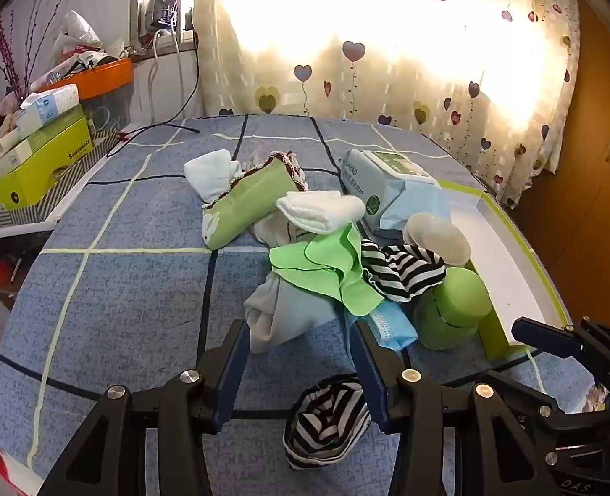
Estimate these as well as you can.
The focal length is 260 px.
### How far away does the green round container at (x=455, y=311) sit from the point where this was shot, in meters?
about 0.163m

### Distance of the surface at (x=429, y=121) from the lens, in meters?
about 0.686m

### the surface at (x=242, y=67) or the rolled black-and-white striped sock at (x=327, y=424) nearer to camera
the rolled black-and-white striped sock at (x=327, y=424)

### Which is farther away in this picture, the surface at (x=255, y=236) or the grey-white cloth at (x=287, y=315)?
the surface at (x=255, y=236)

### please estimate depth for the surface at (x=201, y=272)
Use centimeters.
about 23.0cm

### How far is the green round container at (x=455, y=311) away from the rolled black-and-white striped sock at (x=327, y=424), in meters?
about 0.120m

